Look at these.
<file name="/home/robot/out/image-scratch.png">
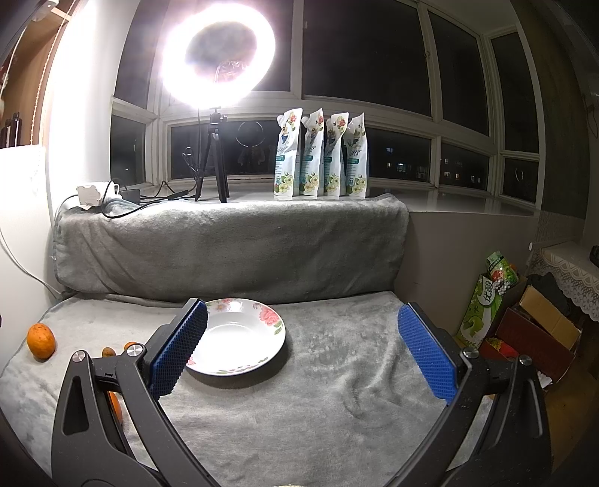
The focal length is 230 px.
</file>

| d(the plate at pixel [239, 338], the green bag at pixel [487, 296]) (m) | 0.672 |
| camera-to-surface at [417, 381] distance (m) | 0.237 |
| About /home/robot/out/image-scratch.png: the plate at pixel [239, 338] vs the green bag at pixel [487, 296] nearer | plate |
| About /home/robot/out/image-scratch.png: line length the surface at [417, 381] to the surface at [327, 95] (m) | 1.238 |
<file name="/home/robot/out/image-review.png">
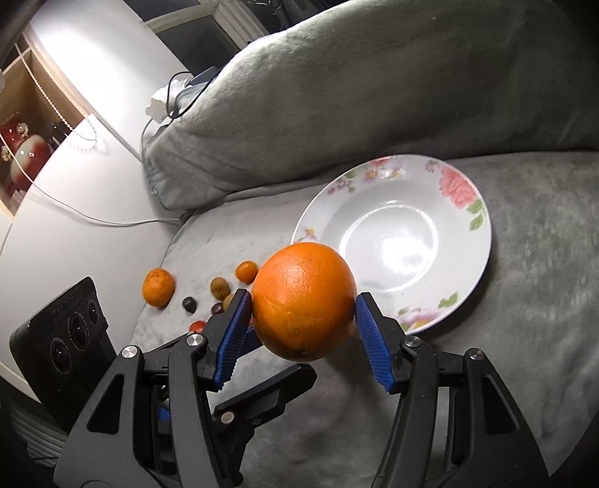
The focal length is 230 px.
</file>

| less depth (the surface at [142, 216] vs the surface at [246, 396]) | surface at [246, 396] |
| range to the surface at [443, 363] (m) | 0.065 |
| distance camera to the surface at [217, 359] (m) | 0.070 |
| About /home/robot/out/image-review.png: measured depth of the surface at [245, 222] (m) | 0.358 |
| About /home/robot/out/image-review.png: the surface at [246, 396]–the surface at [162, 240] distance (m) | 0.509 |
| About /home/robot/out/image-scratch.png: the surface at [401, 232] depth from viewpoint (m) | 0.439 |
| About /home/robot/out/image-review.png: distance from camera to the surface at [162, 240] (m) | 0.485 |
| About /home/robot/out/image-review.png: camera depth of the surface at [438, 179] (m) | 0.179 |
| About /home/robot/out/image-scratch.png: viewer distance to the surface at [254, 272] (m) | 0.412 |
